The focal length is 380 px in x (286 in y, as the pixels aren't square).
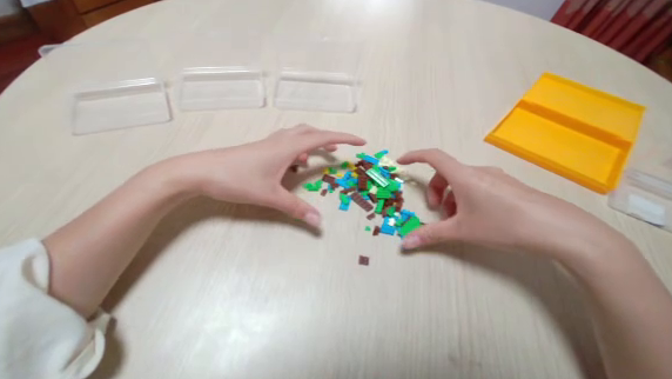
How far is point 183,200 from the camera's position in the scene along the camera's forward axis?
0.863 feet

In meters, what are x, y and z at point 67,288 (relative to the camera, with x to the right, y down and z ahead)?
(-0.152, 0.072, 0.229)

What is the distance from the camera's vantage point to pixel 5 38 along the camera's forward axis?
4.427 feet

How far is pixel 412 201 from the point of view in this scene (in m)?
0.358

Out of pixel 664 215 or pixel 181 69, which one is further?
pixel 181 69

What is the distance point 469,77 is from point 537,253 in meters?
0.342

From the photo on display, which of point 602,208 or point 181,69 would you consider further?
point 181,69

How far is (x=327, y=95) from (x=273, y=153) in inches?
7.22

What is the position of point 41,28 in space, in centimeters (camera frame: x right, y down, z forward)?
(-120.3, -85.3, 131.7)

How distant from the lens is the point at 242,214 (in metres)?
0.327

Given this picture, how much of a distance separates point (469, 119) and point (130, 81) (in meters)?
0.392

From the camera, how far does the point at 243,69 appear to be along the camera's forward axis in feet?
1.415

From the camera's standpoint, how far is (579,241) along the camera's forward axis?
0.762ft

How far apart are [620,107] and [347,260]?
0.426 m

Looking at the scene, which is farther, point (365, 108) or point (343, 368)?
point (365, 108)

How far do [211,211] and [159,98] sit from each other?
0.618 feet

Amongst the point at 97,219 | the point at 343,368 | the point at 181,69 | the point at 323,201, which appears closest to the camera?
the point at 97,219

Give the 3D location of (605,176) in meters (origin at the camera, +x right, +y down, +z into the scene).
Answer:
(0.267, -0.020, 0.393)

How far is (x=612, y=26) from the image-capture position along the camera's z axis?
1.377 meters

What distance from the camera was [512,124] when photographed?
16.57 inches

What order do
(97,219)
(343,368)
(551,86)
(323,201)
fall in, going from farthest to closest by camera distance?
(551,86) > (323,201) > (343,368) > (97,219)

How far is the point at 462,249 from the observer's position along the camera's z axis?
0.336 meters

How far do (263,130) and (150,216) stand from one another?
170mm
